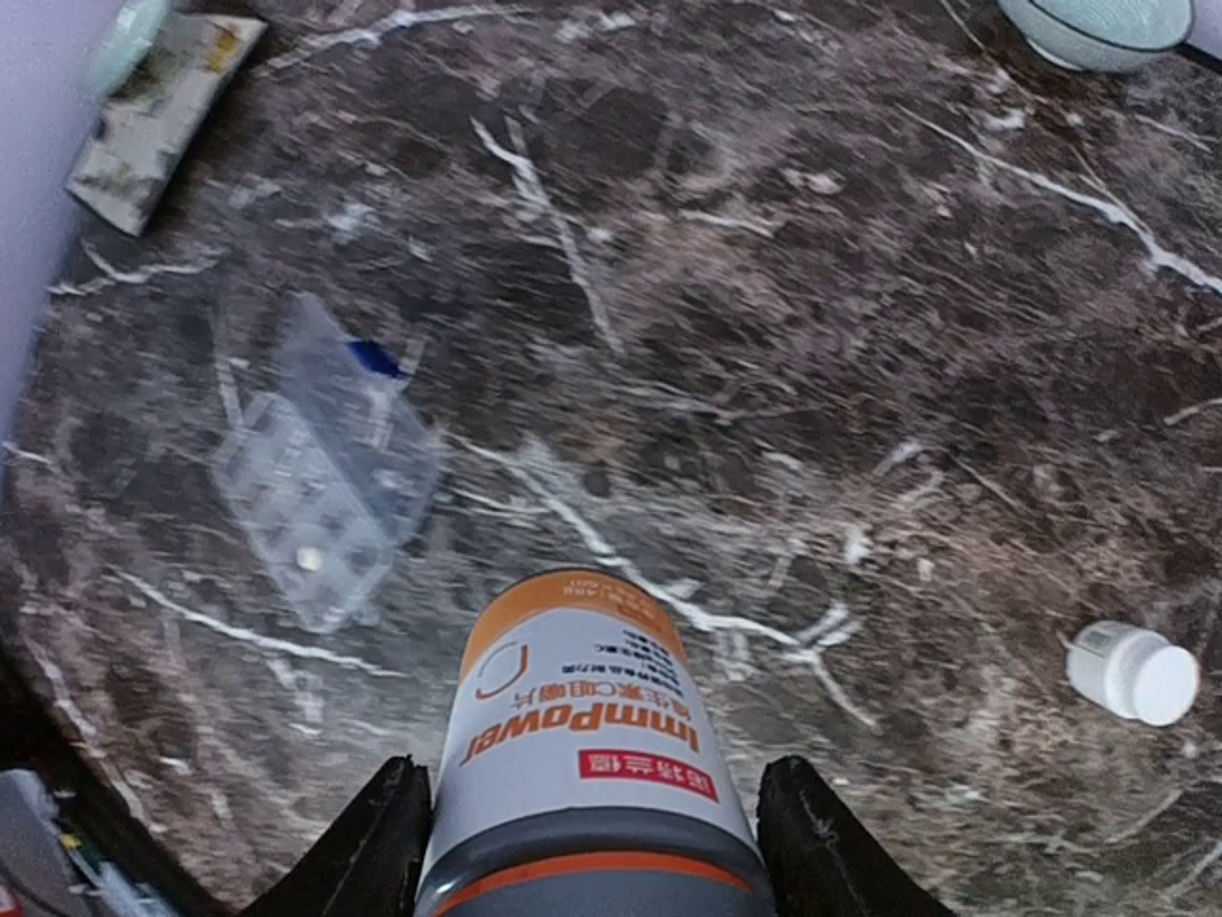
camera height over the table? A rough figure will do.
274 mm

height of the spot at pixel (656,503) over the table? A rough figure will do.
0 mm

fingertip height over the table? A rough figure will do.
179 mm

